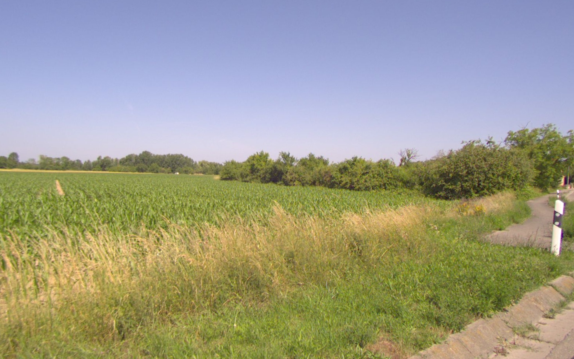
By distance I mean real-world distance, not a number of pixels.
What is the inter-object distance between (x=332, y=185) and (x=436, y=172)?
18.8 m

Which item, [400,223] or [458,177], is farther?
[458,177]

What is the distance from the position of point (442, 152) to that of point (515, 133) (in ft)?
60.9

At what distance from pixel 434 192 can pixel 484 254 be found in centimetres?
4501

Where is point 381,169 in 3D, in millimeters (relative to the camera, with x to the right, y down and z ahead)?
(13385, -1387, 57291)

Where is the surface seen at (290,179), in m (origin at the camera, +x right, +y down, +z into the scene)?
(0.62, -0.08, 74.34)

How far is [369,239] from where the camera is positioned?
282 inches

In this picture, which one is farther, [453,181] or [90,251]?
[453,181]

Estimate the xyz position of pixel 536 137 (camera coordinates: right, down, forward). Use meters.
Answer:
(37.22, -6.07, 62.09)

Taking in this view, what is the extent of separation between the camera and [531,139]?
6102 centimetres

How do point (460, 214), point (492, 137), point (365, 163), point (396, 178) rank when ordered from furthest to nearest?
point (365, 163)
point (396, 178)
point (492, 137)
point (460, 214)

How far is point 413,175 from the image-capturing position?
53.2 meters

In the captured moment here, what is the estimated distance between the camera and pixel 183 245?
976cm

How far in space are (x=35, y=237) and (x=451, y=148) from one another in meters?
47.4

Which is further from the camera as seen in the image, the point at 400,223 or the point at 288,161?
the point at 288,161

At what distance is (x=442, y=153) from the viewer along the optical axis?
169 feet

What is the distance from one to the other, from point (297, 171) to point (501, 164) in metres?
37.3

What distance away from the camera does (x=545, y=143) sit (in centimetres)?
6028

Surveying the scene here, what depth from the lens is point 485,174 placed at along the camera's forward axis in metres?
43.2

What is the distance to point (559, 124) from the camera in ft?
200

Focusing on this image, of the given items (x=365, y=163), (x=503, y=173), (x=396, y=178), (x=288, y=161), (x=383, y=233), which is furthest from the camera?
(x=288, y=161)

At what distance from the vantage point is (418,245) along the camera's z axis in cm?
727

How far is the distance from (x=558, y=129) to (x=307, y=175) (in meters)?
38.2
